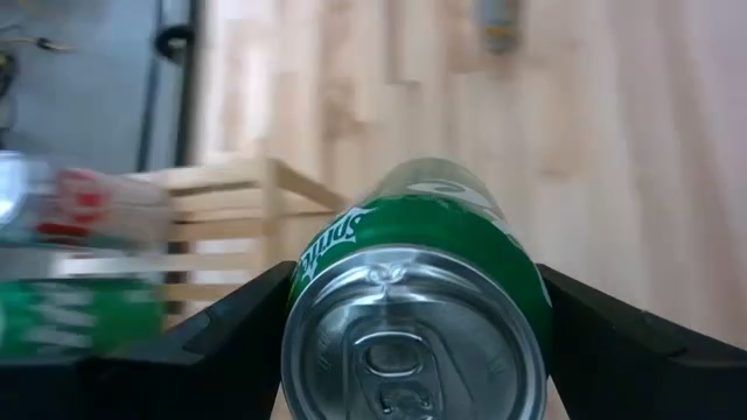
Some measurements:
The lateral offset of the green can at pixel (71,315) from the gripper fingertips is 22 cm left.
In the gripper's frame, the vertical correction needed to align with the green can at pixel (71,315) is 10 cm down.
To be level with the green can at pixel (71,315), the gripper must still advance 12 cm.
